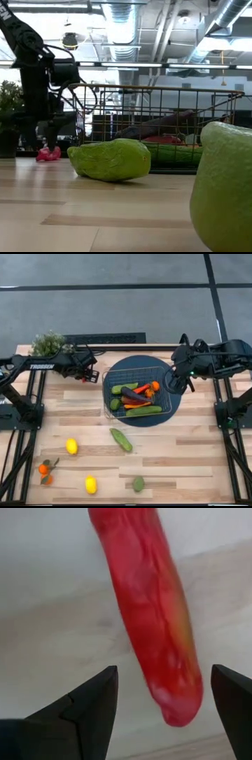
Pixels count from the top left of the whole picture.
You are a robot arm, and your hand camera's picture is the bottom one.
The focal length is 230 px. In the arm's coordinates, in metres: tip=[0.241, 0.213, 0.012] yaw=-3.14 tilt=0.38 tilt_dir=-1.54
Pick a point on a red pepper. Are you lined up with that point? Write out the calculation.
Red pepper: at (152, 613)
Going straight down, the gripper lands at: (164, 676)
Error right in the image ~ -0.006 m
Error up in the image ~ 0.029 m
Image right, in the arm's axes = (cos(yaw), sin(yaw)) = (cos(-3.14), sin(-3.14)) = (-1.000, -0.002)
Image up, in the arm's axes = (-sin(yaw), cos(yaw)) = (0.002, -1.000)
Move = error right * image right + error up * image up = -0.006 * (-1.000, -0.002) + 0.029 * (0.002, -1.000) = (0.006, -0.029) m
Target = tip + move = (0.241, 0.213) + (0.006, -0.029) = (0.247, 0.184) m
Distance to move = sqrt(0.006**2 + (-0.029)**2) = 0.030 m
Lined up (within 0.02 m)? 0.030 >= 0.02, so no
